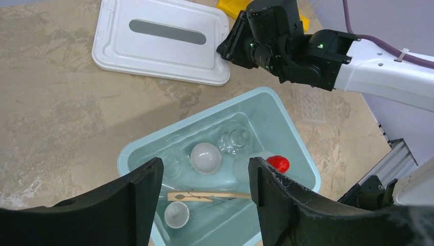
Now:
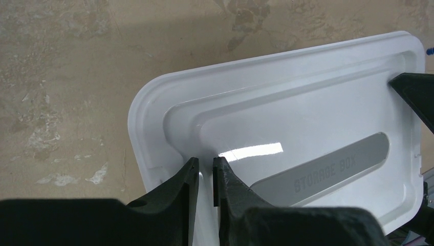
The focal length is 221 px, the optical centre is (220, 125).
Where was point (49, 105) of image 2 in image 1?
[73, 182]
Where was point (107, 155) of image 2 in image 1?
hidden
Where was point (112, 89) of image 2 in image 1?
[110, 163]
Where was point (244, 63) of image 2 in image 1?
[170, 125]
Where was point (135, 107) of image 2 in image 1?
[120, 158]
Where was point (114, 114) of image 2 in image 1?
[114, 178]
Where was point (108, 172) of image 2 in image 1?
hidden
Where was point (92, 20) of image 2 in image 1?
[94, 126]
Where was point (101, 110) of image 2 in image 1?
[105, 177]
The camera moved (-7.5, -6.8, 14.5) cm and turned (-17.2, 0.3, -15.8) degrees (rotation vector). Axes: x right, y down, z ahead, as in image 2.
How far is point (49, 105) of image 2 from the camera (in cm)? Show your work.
Same point in image 1: (73, 182)
Lens distortion: small
Without the rotation = (73, 182) rotated by (17.2, -0.3, 15.8) degrees = (71, 73)
Parallax in y = 73 - 105 = -32 px
Pixels from centre = 73 - 125 = -52 px
Depth = (focal length * move down - pixels from centre * move ahead) / parallax = (221 * (-6.8) - (-52) * 14.5) / (-32) = (-1502.8 - (-754)) / (-32) = -748.8 / (-32) = 23.4 cm
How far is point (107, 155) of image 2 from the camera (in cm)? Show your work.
Same point in image 1: hidden, so can't triangulate
Depth ~ 26.7 cm
